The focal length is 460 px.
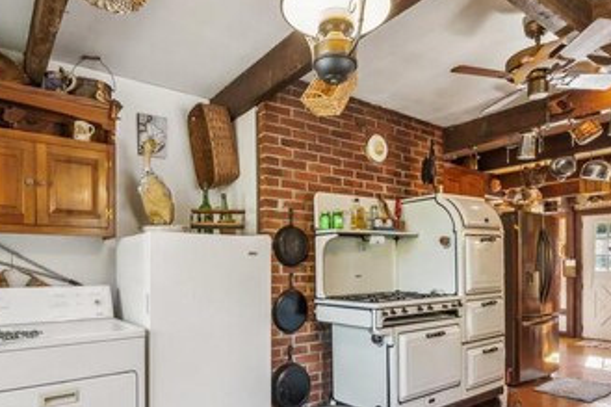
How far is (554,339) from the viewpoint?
4905mm

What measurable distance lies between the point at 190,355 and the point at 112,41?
1779 mm

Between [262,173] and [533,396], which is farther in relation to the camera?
[533,396]

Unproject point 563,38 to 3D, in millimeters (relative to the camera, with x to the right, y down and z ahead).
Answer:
(1260, -781, 2399)

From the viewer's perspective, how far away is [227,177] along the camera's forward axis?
3.13m

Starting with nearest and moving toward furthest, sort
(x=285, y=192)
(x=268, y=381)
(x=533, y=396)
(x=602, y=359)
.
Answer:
(x=268, y=381) < (x=285, y=192) < (x=533, y=396) < (x=602, y=359)

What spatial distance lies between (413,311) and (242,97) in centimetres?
177

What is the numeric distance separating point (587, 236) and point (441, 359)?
5.81 metres

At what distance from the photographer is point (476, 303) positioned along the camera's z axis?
3362 millimetres

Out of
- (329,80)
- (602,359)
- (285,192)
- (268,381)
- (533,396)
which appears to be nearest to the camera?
(329,80)

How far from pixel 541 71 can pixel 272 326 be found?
215 centimetres

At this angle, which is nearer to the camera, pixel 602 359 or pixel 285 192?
pixel 285 192

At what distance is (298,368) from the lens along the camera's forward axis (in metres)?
3.03

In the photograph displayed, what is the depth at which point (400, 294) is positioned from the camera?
3478 millimetres

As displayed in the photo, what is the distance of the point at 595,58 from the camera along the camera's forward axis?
9.01 feet

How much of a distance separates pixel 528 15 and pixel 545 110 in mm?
1672

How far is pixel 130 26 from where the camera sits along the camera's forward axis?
2523 mm

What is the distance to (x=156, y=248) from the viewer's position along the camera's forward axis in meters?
2.41

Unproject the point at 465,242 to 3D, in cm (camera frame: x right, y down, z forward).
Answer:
(117, 31, 336)

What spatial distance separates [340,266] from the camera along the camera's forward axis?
348 cm

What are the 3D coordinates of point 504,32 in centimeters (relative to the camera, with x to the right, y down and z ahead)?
(114, -95, 281)

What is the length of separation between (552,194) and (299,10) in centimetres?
659

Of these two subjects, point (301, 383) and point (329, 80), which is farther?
point (301, 383)
